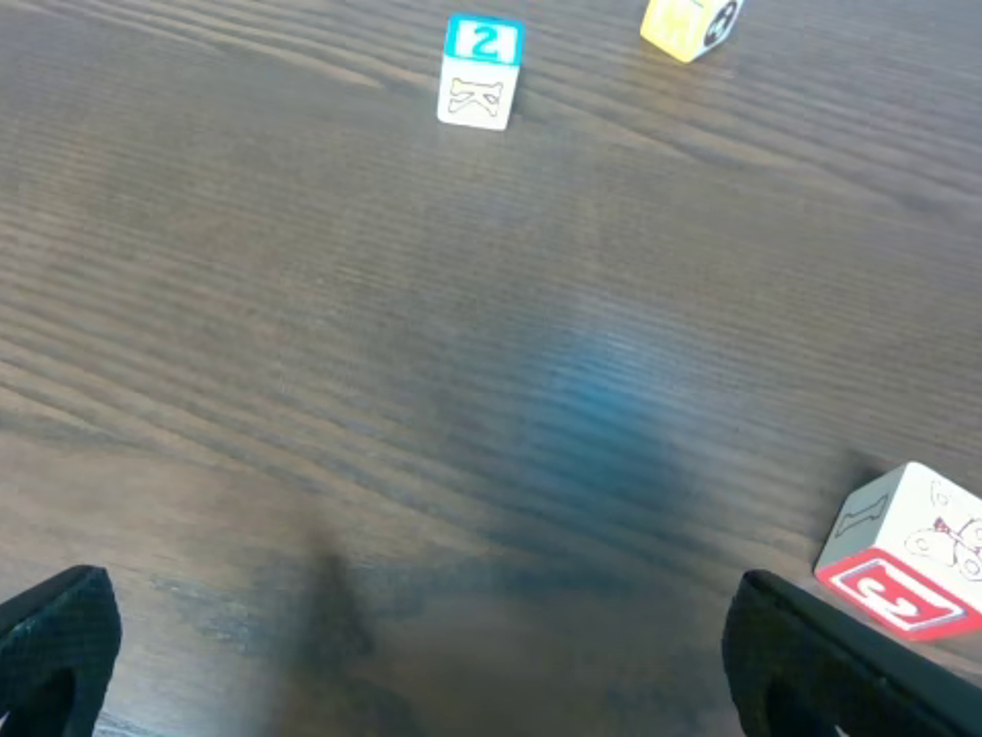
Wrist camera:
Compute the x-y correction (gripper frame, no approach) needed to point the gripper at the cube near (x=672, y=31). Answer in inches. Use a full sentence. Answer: The in-plane displacement from the gripper axis to the cube near (x=672, y=31) amounts to 4.6 in right and 3.1 in up.
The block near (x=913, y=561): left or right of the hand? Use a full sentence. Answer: From the hand's current position, the block near (x=913, y=561) is to the right.
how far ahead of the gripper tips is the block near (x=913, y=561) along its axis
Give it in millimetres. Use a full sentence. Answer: Measured along the approach axis, the fingertips are short of the block near (x=913, y=561) by 55 mm.
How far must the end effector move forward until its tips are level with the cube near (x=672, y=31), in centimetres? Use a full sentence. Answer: Along the gripper's pointing direction, the cube near (x=672, y=31) lies ahead of the fingertips by 27.1 cm.
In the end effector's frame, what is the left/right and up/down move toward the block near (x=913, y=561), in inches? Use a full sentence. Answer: The sideways and vertical offset from the gripper's axis to the block near (x=913, y=561) is 4.9 in right and 1.7 in down.
